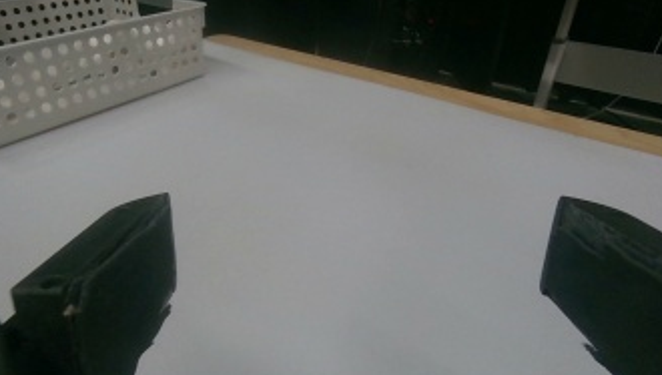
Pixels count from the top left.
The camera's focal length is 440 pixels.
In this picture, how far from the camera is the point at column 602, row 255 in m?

0.078 m

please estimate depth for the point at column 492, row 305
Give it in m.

0.242 m

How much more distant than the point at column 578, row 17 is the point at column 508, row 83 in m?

0.260 m

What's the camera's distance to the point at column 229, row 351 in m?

0.215 m

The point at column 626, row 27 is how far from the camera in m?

1.578 m

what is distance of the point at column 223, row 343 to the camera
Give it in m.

0.218 m

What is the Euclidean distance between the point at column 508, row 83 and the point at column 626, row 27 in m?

0.428 m

